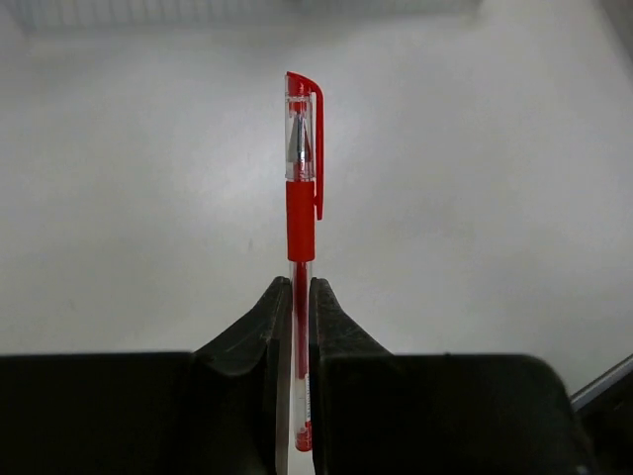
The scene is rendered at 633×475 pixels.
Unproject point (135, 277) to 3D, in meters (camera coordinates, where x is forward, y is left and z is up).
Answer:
(0.286, 0.136, -0.026)

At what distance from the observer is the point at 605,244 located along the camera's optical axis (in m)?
0.372

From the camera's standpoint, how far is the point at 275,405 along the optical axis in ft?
0.244

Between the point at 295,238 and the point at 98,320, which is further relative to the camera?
the point at 98,320

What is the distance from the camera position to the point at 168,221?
0.975ft

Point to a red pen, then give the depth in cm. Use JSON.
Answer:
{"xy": [301, 212], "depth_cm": 14.0}

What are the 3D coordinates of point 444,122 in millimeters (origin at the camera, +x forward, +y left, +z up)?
(358, -116, 112)

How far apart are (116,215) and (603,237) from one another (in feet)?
1.438

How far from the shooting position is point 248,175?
315mm

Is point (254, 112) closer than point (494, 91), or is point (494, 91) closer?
point (254, 112)

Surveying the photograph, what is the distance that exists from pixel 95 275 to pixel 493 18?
0.438m

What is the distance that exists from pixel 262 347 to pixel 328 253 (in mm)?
238

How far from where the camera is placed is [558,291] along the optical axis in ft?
1.159

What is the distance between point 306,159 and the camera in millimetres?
139

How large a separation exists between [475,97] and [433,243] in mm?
153

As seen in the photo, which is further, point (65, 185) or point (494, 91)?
point (494, 91)

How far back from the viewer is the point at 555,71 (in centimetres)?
39.5

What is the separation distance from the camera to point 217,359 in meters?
0.072
